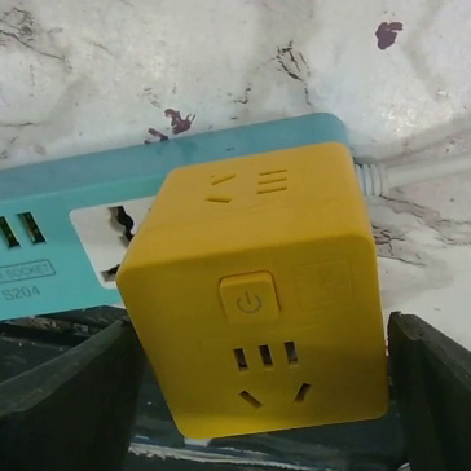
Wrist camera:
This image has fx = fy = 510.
[request] Report the distance the teal power strip at (30, 238) lies ahead of the fingertips along the gripper's heading.
[reply] 4 cm
[request] Horizontal alignment with the teal power strip at (30, 238) requires moving which way, left or right?
[reply] Left
[request] What is the separation between the fingertips and the yellow cube adapter at (249, 280)?
[reply] 4 cm
